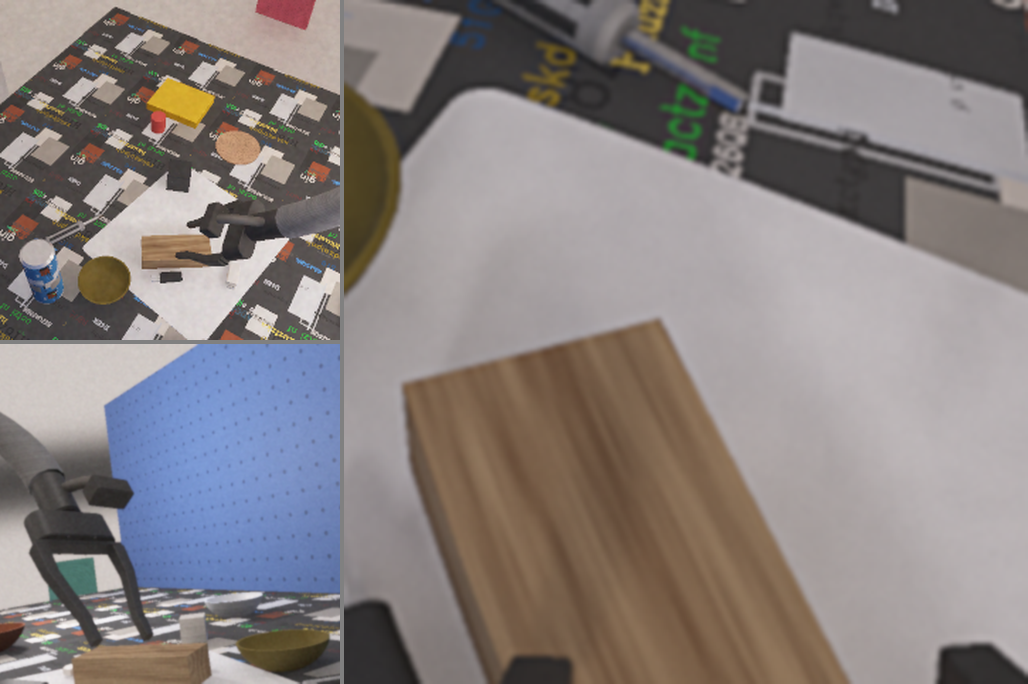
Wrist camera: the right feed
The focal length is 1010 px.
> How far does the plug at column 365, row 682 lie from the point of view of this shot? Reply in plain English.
The camera is 15.9 centimetres from the plug at column 365, row 682.
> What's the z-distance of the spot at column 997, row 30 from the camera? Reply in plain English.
Somewhere near 33.9 centimetres.
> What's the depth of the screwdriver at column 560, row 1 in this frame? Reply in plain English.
27.2 centimetres from the camera.
